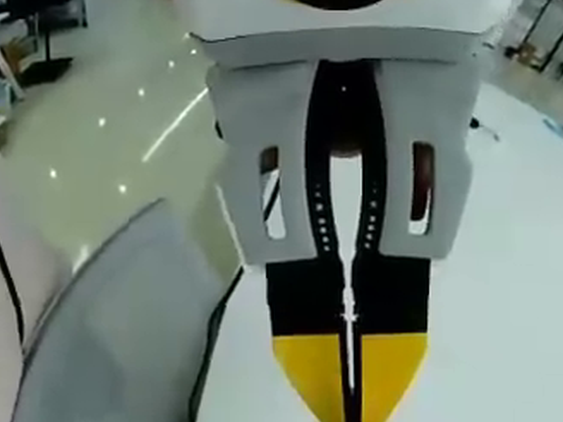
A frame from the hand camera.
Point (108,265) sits 31 cm from the camera.
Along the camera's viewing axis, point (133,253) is 34 cm out.
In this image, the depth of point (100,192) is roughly 190 cm.
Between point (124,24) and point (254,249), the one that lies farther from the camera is point (124,24).
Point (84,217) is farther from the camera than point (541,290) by 121 cm.
